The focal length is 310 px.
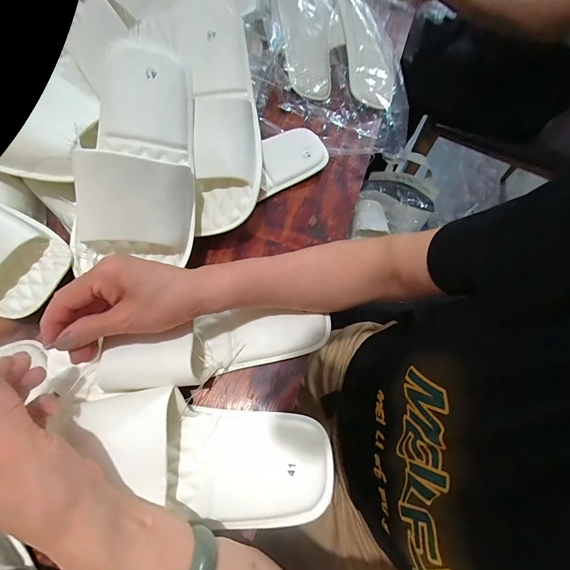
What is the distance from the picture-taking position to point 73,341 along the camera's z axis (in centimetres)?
23.4

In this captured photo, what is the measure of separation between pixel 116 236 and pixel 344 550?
0.456 m

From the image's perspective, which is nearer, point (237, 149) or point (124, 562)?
point (124, 562)

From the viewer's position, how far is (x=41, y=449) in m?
0.193

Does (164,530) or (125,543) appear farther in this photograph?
(164,530)

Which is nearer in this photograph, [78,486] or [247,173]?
[78,486]

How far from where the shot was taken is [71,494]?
0.619 ft

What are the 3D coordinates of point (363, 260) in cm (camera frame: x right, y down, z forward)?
(8.0, -2.5, 31.3)

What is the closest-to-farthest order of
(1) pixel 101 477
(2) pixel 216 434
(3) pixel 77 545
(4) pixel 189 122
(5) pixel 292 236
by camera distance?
(3) pixel 77 545, (1) pixel 101 477, (2) pixel 216 434, (4) pixel 189 122, (5) pixel 292 236

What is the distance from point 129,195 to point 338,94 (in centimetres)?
36.0

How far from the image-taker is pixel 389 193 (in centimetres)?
84.1

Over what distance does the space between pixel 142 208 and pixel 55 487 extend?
207mm

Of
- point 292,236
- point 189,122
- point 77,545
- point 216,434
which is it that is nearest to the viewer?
point 77,545

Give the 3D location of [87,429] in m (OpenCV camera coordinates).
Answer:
(-0.159, 0.117, 0.248)

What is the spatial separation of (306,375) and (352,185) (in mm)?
286

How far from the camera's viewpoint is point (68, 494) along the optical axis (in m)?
0.188

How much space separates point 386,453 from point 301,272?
0.189 metres

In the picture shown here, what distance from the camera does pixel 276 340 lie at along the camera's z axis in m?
0.322

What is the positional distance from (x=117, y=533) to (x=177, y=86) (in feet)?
1.209

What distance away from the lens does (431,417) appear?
0.236 metres

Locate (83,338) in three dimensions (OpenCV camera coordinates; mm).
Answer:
(-155, 41, 237)

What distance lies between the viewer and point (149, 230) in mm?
276

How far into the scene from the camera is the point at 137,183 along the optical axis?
0.258 meters
